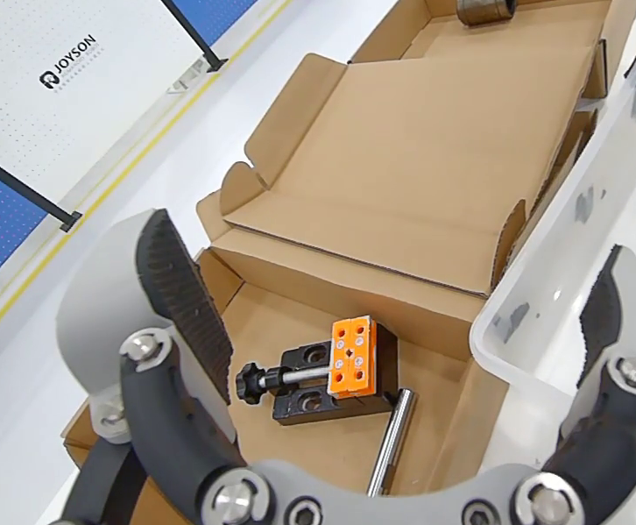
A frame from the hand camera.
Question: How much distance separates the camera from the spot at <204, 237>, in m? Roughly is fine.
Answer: Its depth is about 1.88 m.

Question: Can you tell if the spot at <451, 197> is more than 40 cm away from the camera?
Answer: nope

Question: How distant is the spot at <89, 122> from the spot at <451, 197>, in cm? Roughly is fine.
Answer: That's roughly 283 cm.

